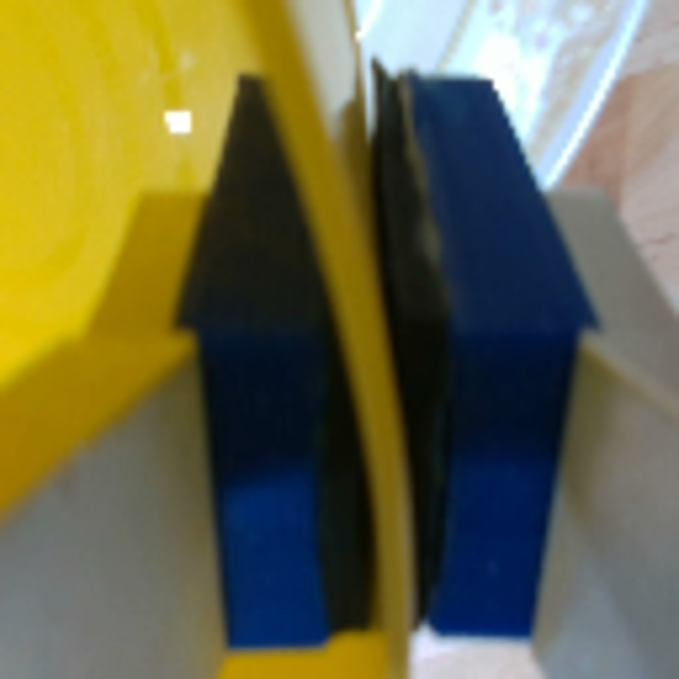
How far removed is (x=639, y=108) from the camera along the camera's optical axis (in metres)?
0.19

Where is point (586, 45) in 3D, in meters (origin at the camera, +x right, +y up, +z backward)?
(0.061, 0.054, -0.164)

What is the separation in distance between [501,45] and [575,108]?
23 mm

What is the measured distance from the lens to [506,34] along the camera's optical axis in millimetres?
167

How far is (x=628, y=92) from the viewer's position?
0.19 m

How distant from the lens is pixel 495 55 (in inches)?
6.67

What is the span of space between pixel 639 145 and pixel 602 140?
12 millimetres

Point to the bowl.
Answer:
(108,241)

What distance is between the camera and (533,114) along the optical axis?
0.17 metres

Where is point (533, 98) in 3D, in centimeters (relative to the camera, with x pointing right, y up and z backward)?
(5.0, 4.7, -17.2)

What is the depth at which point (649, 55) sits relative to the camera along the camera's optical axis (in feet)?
0.60

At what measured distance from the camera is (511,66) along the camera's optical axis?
0.559 feet

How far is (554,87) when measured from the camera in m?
0.17
